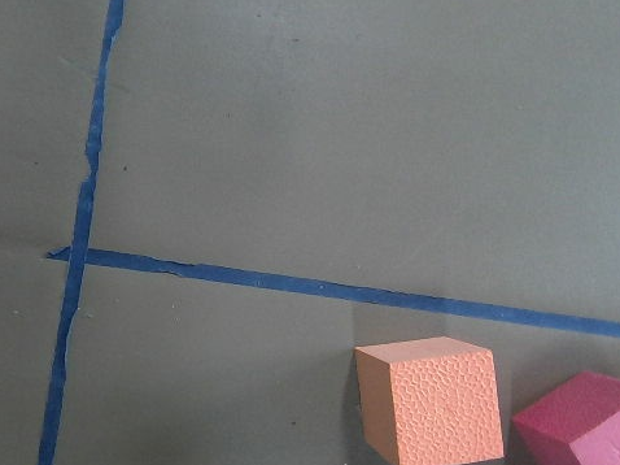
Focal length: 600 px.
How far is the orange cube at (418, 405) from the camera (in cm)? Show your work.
True size ~ 8.1 cm
Edges: (360, 412), (497, 396)
Size in the image = sqrt((497 - 360)**2 + (412 - 396)**2) = 138 px
Distance from the camera = focal length * true size / size in the image = 600 * 8.1 / 138 = 35.2 cm
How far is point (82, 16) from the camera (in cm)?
37.2
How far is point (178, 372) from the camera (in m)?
0.375
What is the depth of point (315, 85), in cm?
38.4
